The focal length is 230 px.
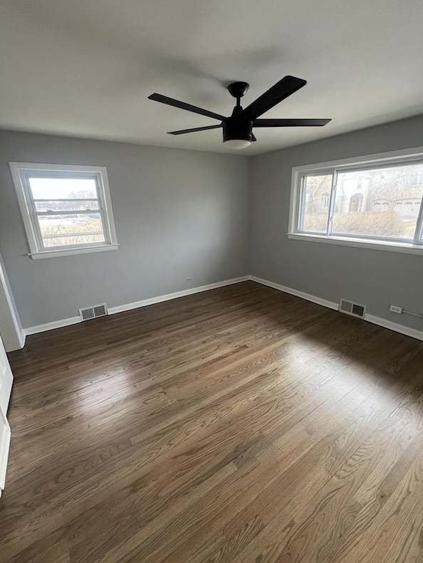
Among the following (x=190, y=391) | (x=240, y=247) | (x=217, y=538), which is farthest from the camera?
(x=240, y=247)

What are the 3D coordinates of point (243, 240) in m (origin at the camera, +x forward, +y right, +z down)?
(4.75, 0.66, -0.84)

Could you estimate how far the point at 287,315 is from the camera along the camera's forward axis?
336 centimetres

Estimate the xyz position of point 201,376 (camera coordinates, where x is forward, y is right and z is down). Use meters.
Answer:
(2.25, -0.09, 0.90)

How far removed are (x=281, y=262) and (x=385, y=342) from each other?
199 centimetres

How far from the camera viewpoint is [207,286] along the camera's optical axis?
14.7 feet

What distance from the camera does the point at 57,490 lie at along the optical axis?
1.38m

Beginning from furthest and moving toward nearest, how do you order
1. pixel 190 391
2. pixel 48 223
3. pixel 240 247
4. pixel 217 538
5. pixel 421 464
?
pixel 240 247, pixel 48 223, pixel 190 391, pixel 421 464, pixel 217 538

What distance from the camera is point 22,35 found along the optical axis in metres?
1.15

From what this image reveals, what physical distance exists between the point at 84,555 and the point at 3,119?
130 inches

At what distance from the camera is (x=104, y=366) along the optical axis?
2.42m

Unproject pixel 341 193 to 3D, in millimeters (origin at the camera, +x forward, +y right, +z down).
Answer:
(3259, 1813, -1230)

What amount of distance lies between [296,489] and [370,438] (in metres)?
0.68

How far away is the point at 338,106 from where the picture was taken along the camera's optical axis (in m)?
2.12

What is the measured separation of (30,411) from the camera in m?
1.92

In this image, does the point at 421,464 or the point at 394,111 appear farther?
the point at 394,111

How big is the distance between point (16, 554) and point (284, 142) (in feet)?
14.7

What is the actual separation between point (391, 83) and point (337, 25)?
925 millimetres

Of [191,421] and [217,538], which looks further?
[191,421]

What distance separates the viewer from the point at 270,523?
122 centimetres

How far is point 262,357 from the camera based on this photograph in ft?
8.15

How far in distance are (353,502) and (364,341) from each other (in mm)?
1782
